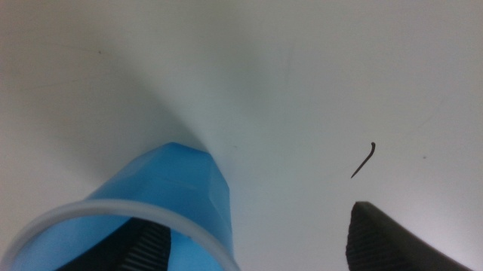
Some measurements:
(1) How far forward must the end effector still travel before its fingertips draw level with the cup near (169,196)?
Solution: 2.1 cm
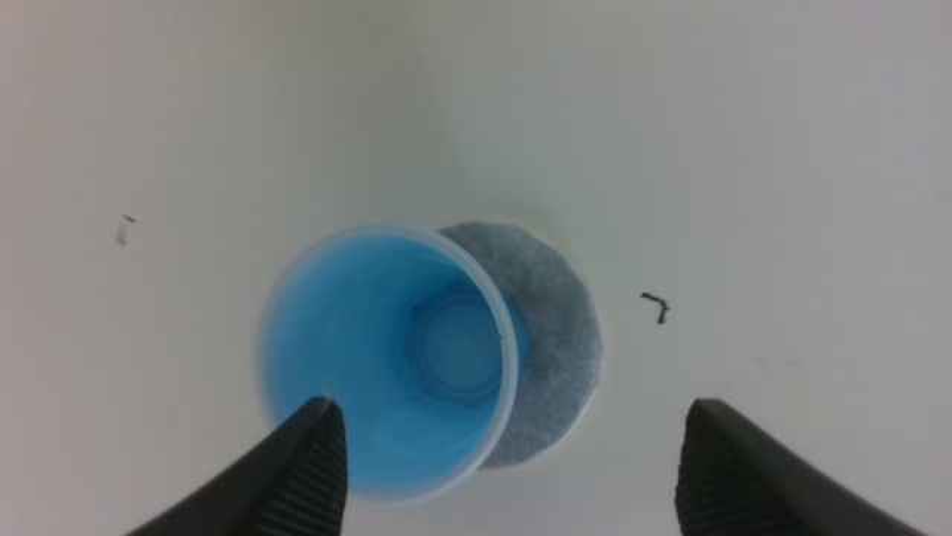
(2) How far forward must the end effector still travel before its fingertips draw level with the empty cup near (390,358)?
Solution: 12.2 cm
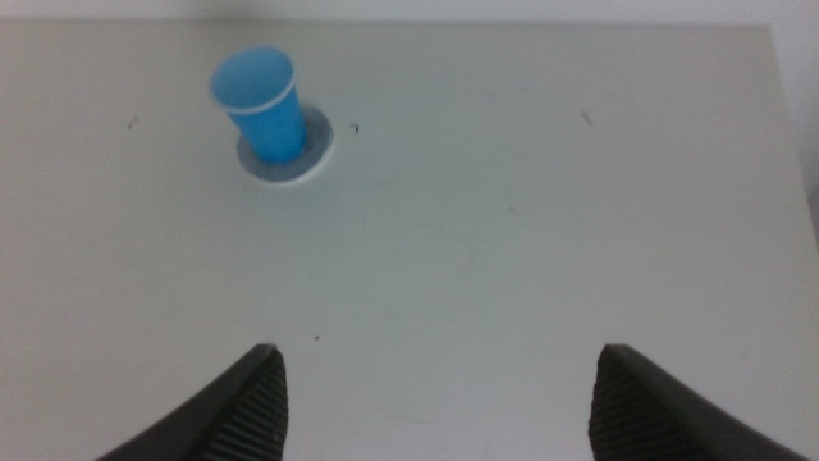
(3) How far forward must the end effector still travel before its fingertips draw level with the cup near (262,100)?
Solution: 35.7 cm
